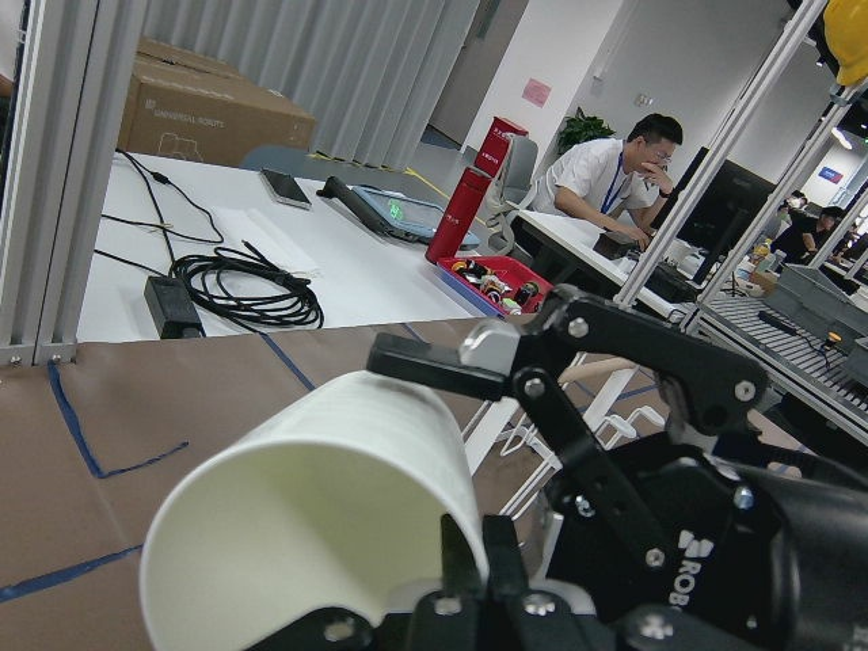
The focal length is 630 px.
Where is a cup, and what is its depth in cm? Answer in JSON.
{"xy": [315, 514], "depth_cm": 20.0}
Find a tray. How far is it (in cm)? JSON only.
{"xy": [505, 267], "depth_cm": 152.2}
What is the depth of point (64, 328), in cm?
53.8
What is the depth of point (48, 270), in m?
0.497
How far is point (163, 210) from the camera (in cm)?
106.9
